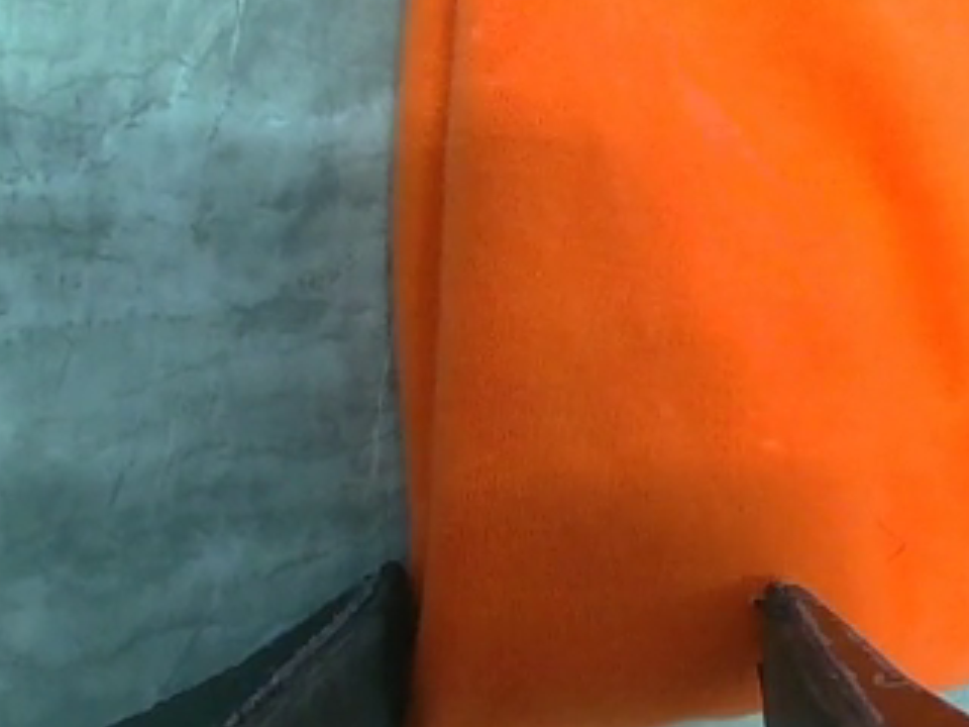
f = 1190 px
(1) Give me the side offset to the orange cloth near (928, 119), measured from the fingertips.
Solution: 4.7 cm right
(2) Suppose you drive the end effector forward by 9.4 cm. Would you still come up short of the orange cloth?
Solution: nope
